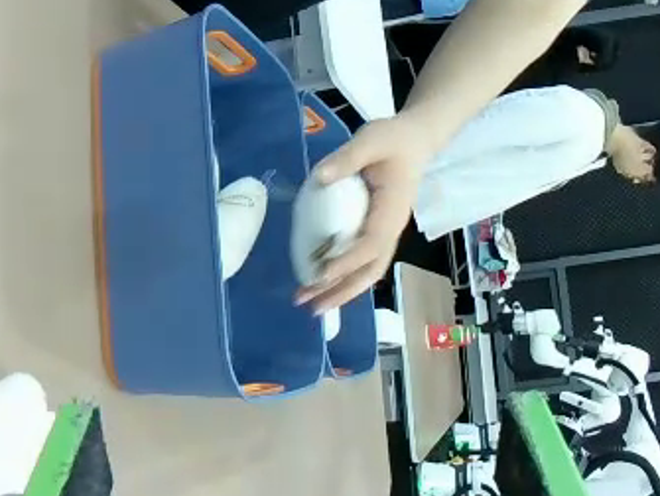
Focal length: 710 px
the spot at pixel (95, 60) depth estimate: 20 in
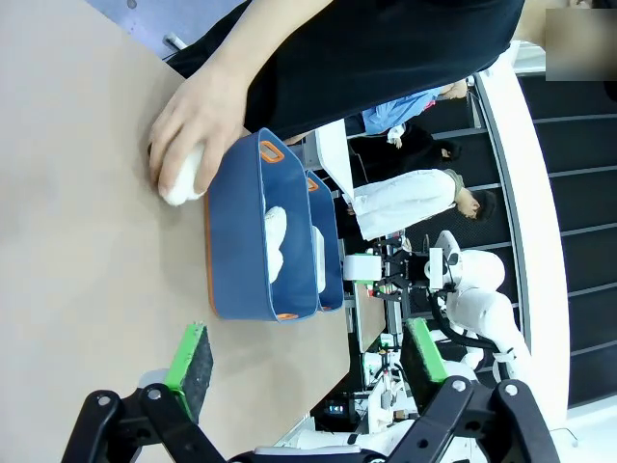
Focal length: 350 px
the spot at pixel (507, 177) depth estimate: 156 in
